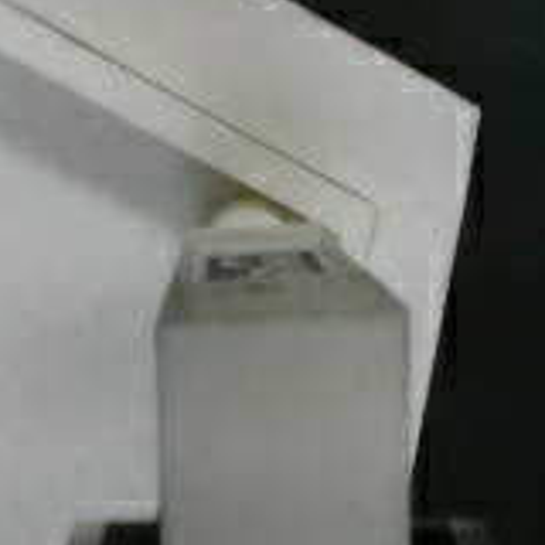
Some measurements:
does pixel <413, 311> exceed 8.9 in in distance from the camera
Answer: no
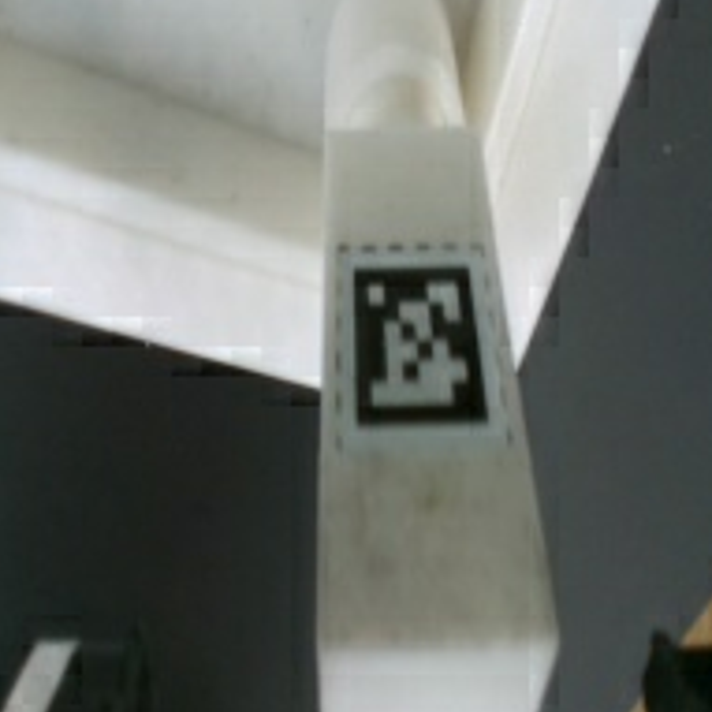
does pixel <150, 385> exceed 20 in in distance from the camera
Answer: no
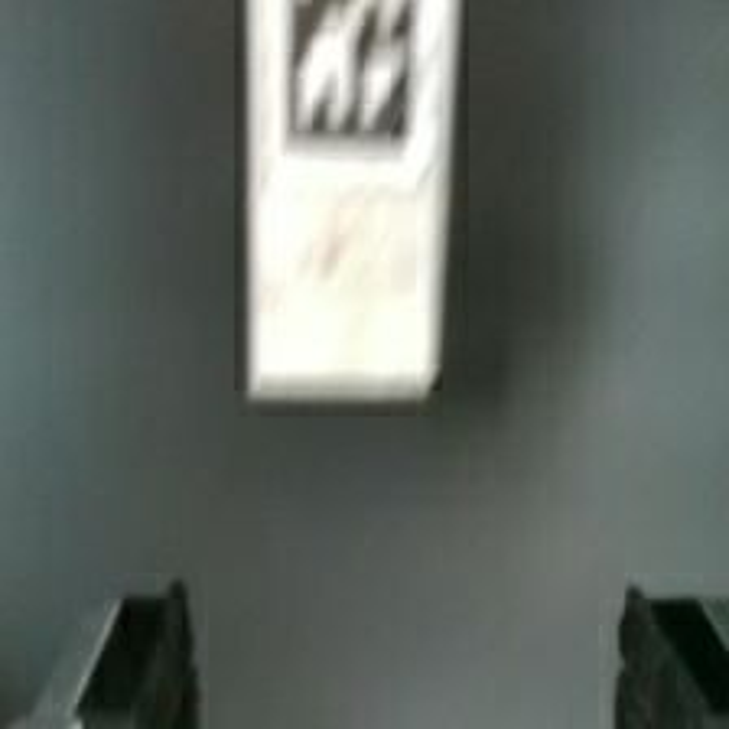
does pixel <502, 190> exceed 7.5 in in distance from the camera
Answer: no
